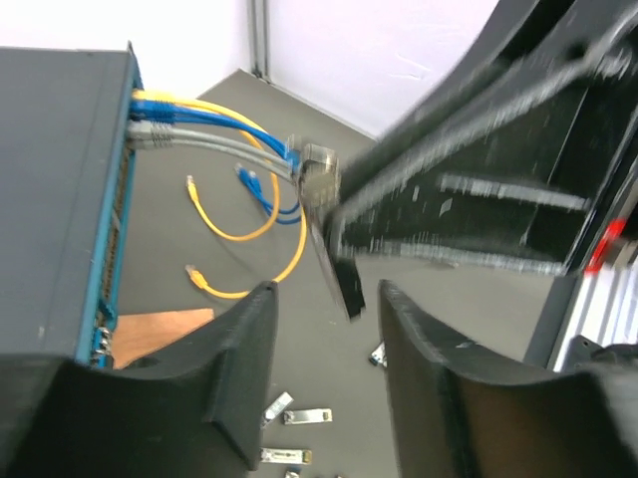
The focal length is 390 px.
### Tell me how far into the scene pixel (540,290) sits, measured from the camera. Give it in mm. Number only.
592

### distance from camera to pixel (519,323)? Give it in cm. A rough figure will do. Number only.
56

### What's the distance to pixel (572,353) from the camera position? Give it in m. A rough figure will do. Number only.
0.53

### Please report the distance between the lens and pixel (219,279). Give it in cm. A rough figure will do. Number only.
55

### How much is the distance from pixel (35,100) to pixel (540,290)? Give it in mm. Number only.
652

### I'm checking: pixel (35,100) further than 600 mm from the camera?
No

